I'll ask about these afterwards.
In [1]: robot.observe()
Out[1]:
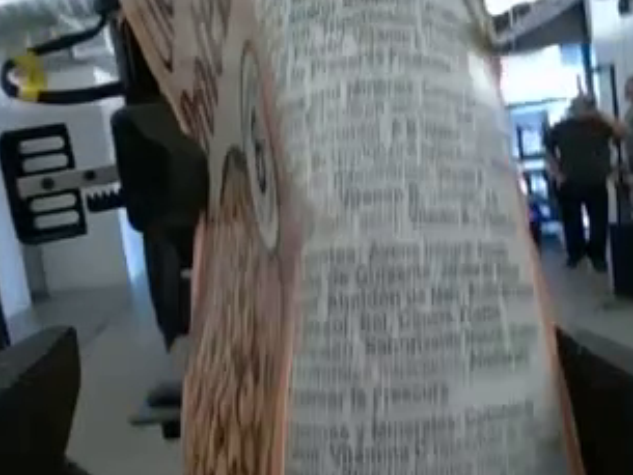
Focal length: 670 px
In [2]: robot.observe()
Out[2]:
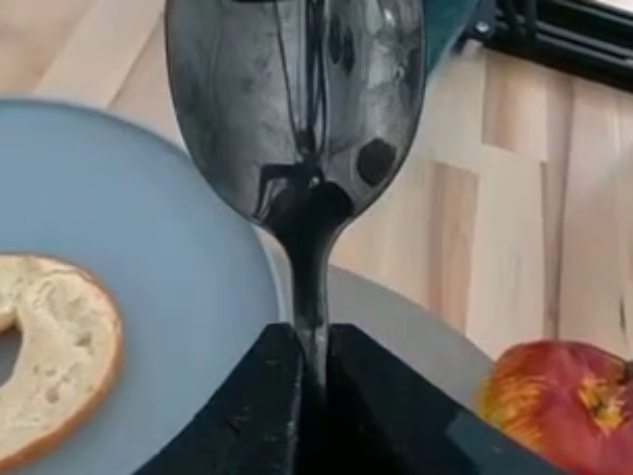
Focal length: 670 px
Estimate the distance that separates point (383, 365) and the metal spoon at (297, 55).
5.3 cm
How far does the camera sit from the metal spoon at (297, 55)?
11.1 cm
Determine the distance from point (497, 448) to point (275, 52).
7.1 cm
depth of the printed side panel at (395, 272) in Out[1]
8.5 cm
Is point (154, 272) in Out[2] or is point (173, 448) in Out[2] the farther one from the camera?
Point (154, 272) in Out[2]
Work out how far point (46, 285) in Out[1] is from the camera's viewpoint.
585.4 cm
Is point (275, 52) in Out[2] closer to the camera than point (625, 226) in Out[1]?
Yes
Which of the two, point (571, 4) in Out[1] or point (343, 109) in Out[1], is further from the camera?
Point (571, 4) in Out[1]
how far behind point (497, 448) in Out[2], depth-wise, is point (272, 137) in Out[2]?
4.5 cm
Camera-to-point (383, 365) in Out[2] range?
8.8 cm
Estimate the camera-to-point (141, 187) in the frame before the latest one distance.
31.4 cm
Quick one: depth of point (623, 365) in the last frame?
28.0 cm
